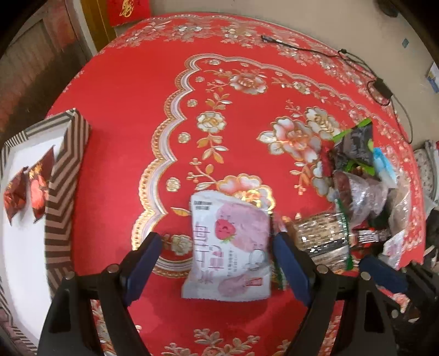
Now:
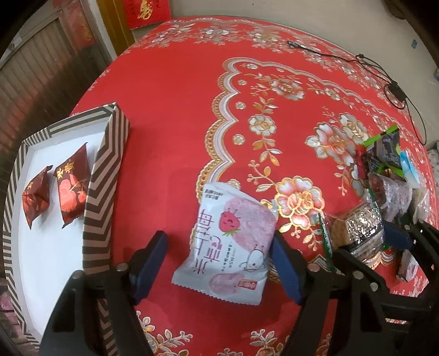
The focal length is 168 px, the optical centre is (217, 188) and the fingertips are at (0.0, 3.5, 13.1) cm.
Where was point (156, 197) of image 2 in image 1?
[106, 195]
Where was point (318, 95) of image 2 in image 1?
[284, 89]
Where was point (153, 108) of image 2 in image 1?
[112, 110]
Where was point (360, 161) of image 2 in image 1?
[326, 157]
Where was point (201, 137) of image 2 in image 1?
[149, 137]
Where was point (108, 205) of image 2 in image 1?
[67, 202]
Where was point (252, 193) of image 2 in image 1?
[191, 191]
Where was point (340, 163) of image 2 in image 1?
[299, 159]
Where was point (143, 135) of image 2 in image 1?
[101, 137]
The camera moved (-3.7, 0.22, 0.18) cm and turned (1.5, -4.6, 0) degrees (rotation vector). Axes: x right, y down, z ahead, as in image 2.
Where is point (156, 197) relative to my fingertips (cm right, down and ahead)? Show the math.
Same point in image 1: (106, 195)
Lens distortion: too large to triangulate
Estimated depth ≈ 12.9 cm
Right of the camera ≈ -4.9 cm
Down from the camera ≈ 0.7 cm
Offset = (right, down, depth) - fingertips = (-4.9, 0.7, 12.9) - (0.0, 3.5, 13.1) = (-4.9, -2.8, -0.2) cm
Is that point where the fingertips would close? no
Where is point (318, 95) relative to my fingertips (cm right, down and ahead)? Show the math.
Same point in image 1: (284, 89)
Lens distortion: too large to triangulate
Estimated depth ≈ 17.1 cm
Right of the camera ≈ 13.7 cm
Down from the camera ≈ -12.6 cm
Offset = (right, down, depth) - fingertips = (13.7, -12.6, 17.1) - (0.0, 3.5, 13.1) = (13.7, -16.1, 4.0) cm
Is that point where the fingertips would close? no
